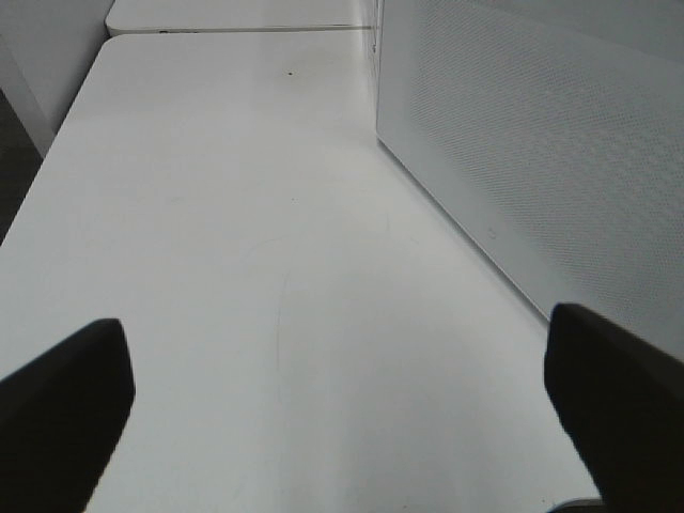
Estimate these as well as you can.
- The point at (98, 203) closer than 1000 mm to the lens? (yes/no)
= yes
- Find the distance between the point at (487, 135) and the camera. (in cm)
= 38.4
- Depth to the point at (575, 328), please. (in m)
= 0.109
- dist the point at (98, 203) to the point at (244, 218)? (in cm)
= 14.1
